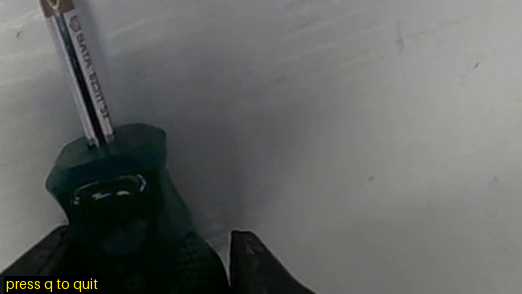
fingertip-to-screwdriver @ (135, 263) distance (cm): 2.5
